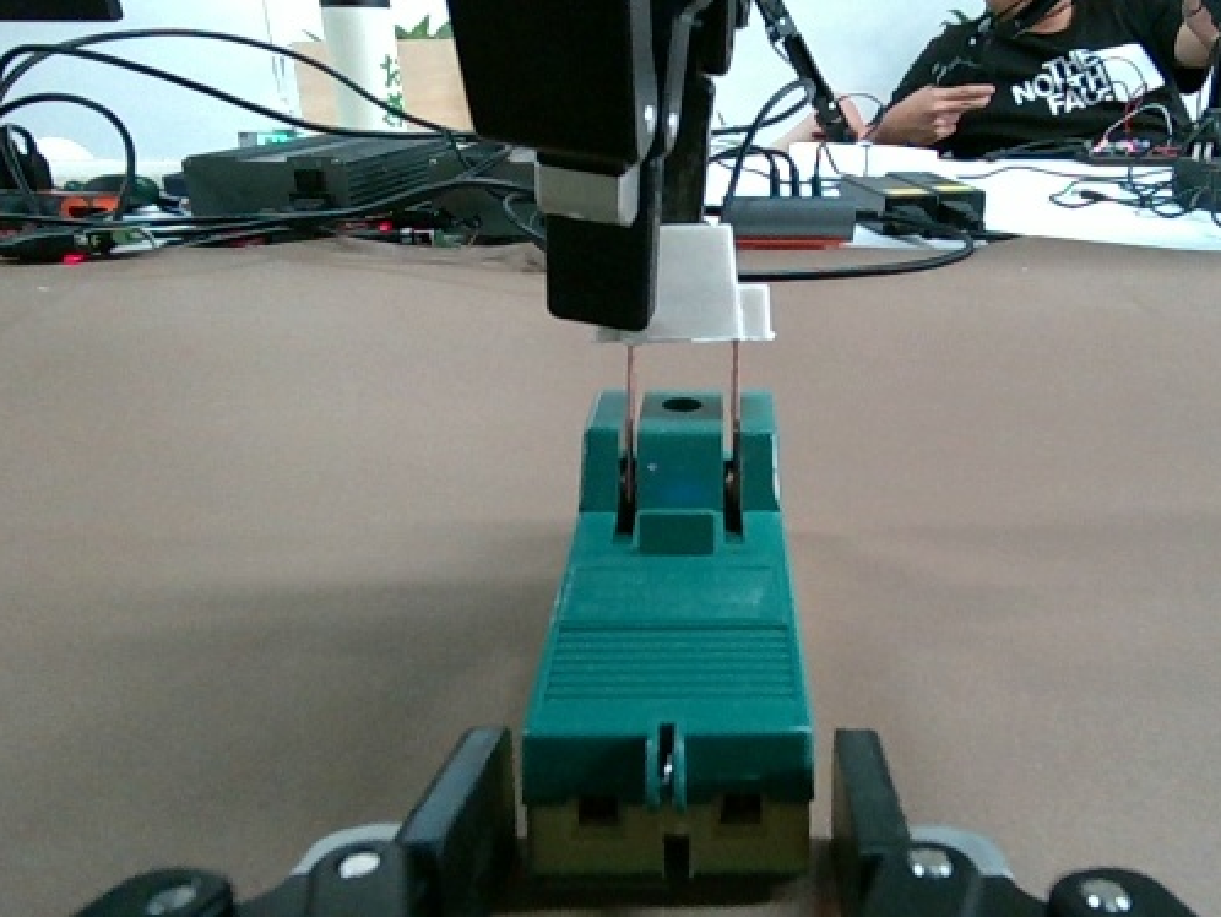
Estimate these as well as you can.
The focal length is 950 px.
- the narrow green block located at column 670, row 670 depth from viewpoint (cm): 15
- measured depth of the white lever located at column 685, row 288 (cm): 22
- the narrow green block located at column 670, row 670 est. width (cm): 4
